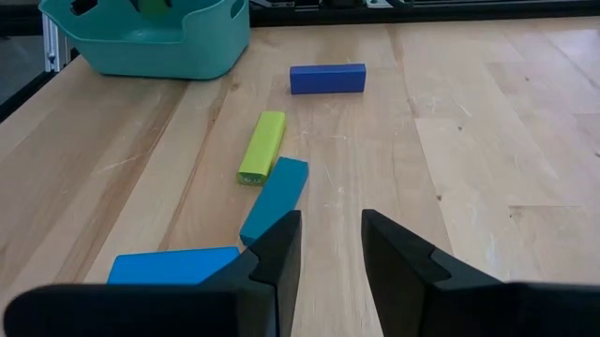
Query: Is the blue brick located at (173,265) or the yellow-green bar located at (261,147) the nearer one? Answer in a sentence.
Result: It's the blue brick.
Query: Compared with the teal brick located at (274,198), is the blue bar located at (327,79) farther from the camera?
Result: yes
Query: Is the separation between the point at (495,256) and the camera under 0.38 meters?
Result: yes
Query: What's nearer the camera in this picture, the point at (37,204) or the point at (381,94)? Tell me briefly.
Result: the point at (37,204)
Query: How much distance separates the camera from the point at (420,51)? Answer in a sentence.
Result: It's roughly 0.363 meters from the lens.
Query: Kindly provide the distance between the point at (381,94) and the blue brick located at (173,265). Answer in a sentence.
Result: I get 0.244 meters.
Query: Taking depth into account, what's the distance between the teal brick located at (274,198) and the point at (474,31)? Tell me briefly.
Result: Roughly 0.363 meters.
Query: How far is the point at (474,31) from where the picture was taken? Tell me briefly.
Result: About 0.392 meters from the camera.
